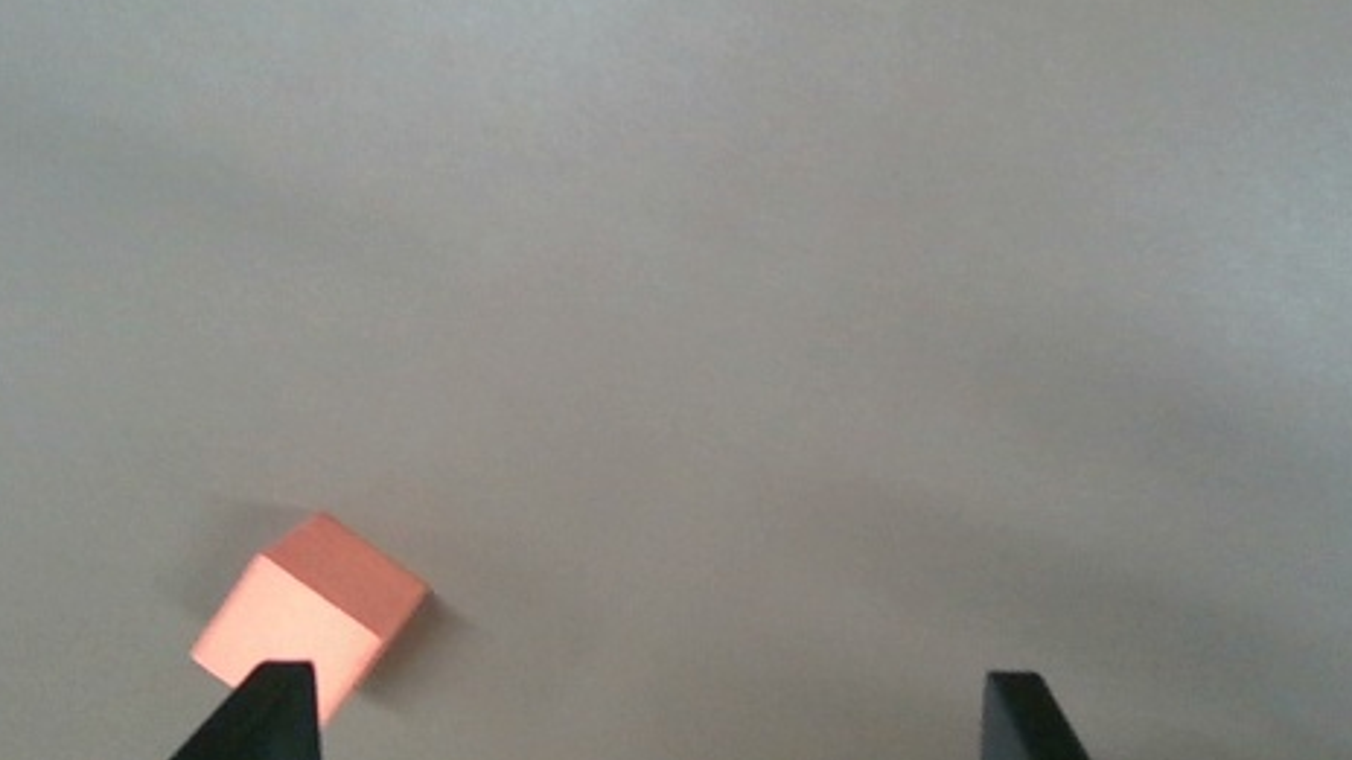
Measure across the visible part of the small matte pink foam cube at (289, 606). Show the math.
Physical span ≈ 6.6 cm
Edge pixels: (245, 575), (370, 664)
Span in the image = √((370 - 245)² + (664 - 575)²) = 153 px
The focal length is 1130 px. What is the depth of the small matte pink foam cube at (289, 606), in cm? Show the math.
Distance = focal length · physical span / span in the image = 1130 · 6.6 / 153 = 48.7 cm
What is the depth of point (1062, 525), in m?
0.502
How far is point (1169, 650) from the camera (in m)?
0.506
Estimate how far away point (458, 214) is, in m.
0.503
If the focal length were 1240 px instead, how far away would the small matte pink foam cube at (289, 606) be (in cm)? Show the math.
Distance = focal length · physical span / span in the image = 1240 · 6.6 / 153 = 53.5 cm
